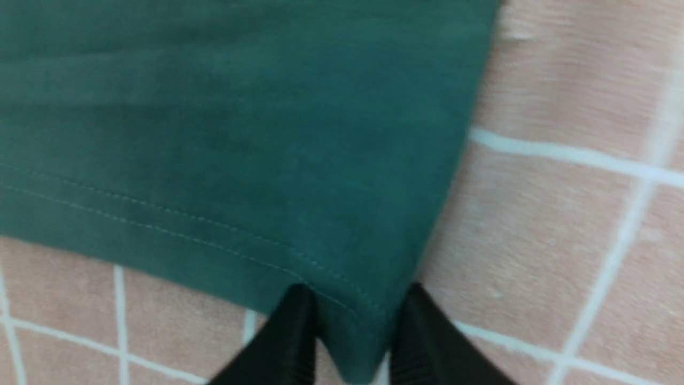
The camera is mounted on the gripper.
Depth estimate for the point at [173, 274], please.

12.5 centimeters

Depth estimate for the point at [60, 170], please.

12.4 centimeters

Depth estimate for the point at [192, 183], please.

11.6 centimeters

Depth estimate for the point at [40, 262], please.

13.9 centimeters

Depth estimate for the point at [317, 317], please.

11.6 centimeters

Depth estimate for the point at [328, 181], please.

10.7 centimeters

